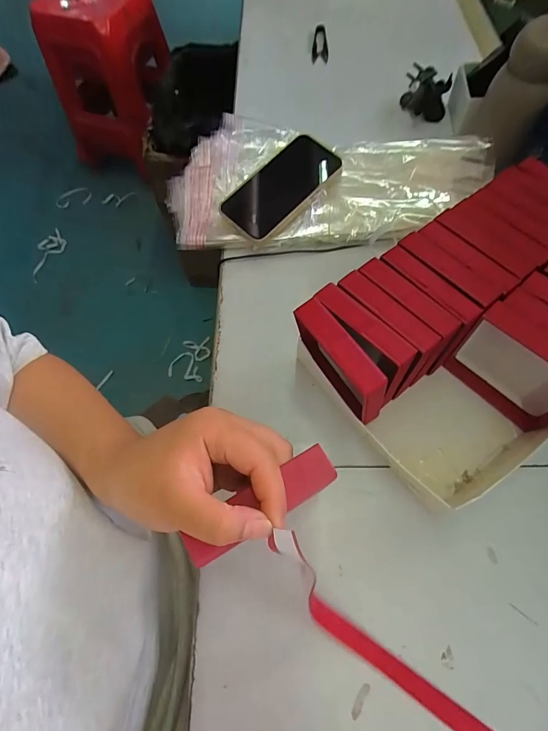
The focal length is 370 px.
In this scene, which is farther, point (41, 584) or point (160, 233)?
point (160, 233)

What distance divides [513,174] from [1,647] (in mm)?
512

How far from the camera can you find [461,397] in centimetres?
35.6

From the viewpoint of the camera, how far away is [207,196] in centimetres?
45.5

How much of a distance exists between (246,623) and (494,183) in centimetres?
43.5

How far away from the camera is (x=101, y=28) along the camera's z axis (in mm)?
1240

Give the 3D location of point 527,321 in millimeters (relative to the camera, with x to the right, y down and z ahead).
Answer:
(189, -32, 278)

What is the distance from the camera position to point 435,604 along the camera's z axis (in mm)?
289

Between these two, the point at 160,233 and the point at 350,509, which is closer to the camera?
the point at 350,509

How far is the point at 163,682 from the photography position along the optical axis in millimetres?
314

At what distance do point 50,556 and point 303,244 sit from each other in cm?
37.7

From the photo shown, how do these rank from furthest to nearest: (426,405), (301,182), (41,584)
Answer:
(301,182), (426,405), (41,584)

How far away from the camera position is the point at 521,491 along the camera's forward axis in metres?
0.32

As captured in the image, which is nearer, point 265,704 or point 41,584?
point 41,584

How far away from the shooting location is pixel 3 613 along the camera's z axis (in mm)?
187

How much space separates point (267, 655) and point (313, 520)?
100 millimetres

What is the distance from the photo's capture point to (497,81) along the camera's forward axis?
0.43 m

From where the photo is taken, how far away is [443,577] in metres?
0.30

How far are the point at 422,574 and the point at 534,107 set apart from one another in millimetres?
496

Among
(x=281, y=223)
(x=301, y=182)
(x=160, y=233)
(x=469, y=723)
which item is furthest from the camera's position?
(x=160, y=233)

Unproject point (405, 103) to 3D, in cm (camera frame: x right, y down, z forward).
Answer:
(19.5, -38.7, 55.4)

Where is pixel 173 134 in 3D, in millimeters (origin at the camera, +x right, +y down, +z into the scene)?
(-245, -566, 917)

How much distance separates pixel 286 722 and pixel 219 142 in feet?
1.86
